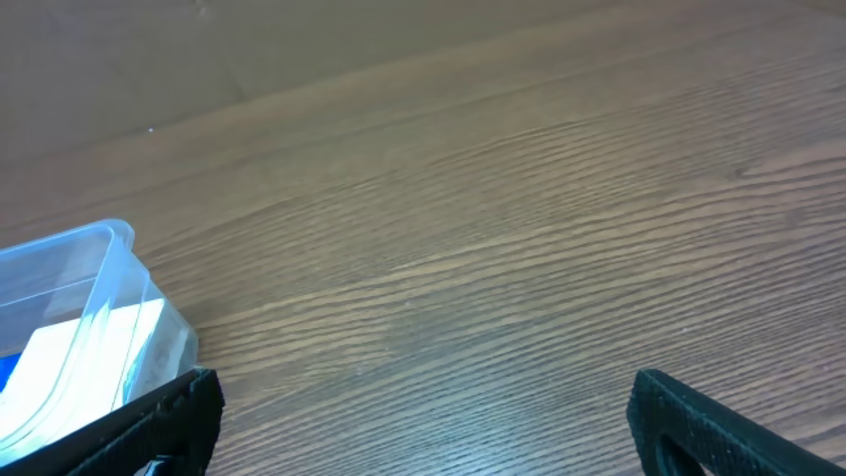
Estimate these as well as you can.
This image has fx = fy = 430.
Q: what's the side-to-side gap from the fingers to the container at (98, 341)
In millimeters, please. Number only. Positive means right.
A: -177
Q: How far must I push the gripper forward so the fingertips line up with the container (millimeters)? Number only.
A: 115
